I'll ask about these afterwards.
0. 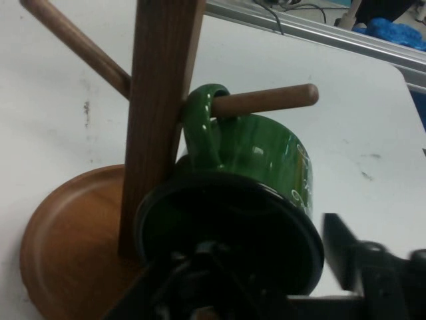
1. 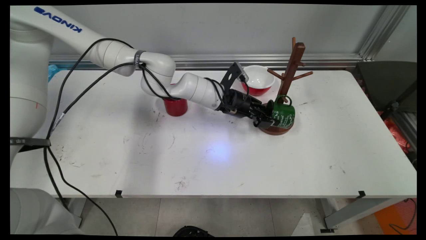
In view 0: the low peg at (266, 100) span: 0.048 meters
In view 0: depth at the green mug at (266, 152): 0.198 meters
